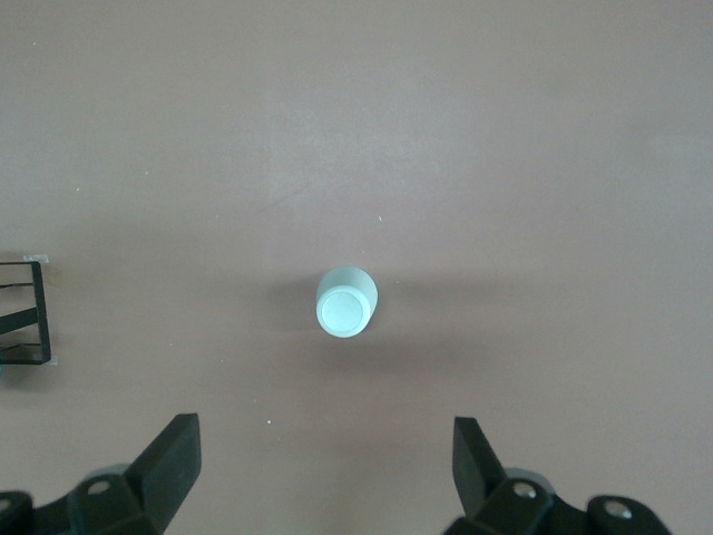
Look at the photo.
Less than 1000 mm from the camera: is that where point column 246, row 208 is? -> Yep
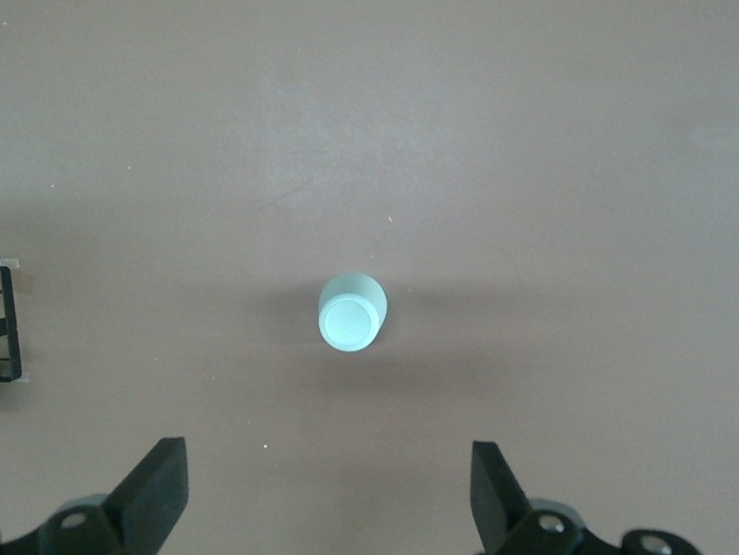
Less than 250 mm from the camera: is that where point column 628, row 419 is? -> Nope
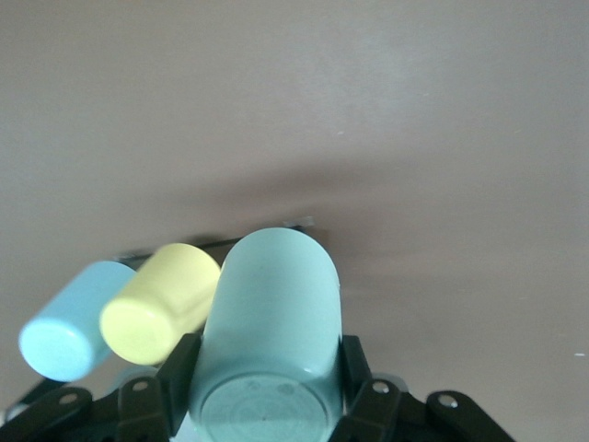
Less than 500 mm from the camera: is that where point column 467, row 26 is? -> Yep
